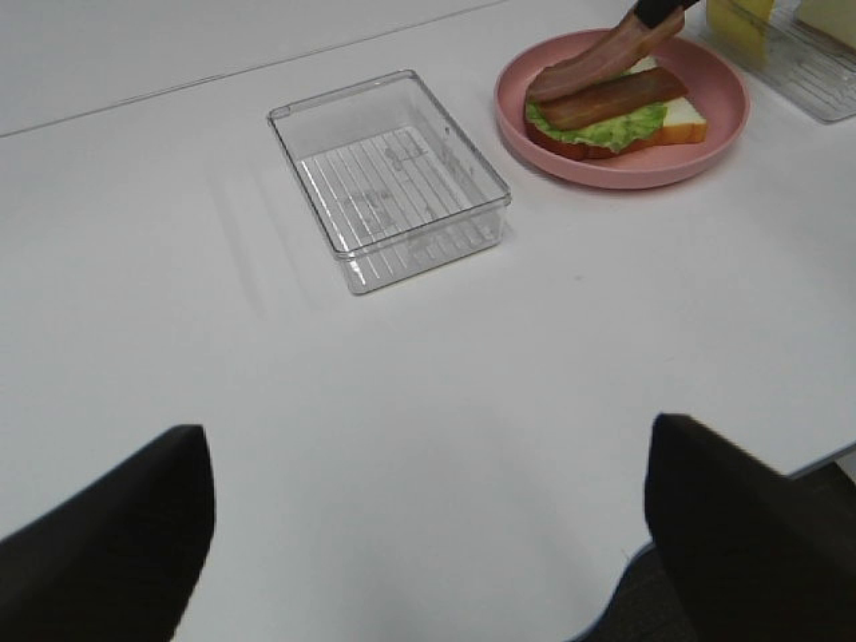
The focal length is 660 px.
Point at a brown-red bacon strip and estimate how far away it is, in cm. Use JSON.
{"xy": [622, 94], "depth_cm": 55.9}
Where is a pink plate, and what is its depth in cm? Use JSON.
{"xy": [717, 90], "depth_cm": 57.8}
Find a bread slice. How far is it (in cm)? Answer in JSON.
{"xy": [685, 126], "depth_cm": 54.3}
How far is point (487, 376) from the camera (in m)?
0.42
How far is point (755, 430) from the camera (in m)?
0.39
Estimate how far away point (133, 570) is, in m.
0.09
